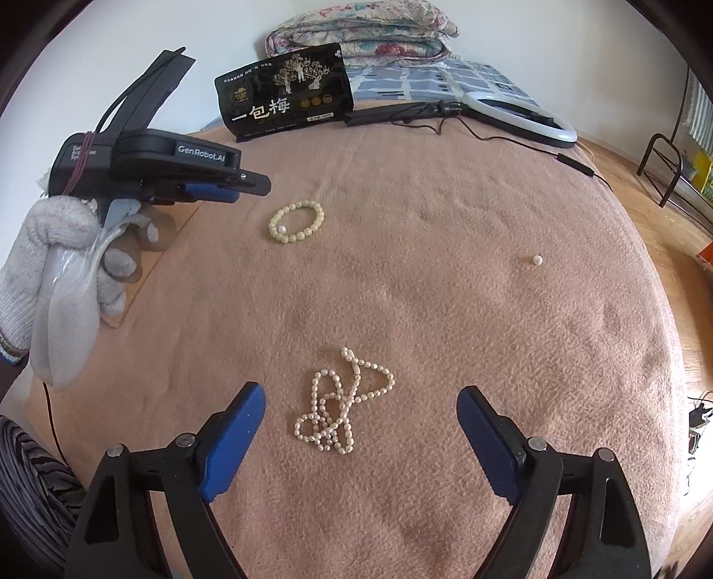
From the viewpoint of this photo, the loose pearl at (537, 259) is twenty centimetres away.
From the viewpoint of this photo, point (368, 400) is seventeen centimetres away.
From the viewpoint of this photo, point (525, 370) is sixteen centimetres away.
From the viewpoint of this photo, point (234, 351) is twenty centimetres away.
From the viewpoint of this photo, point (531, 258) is twenty-one centimetres away.
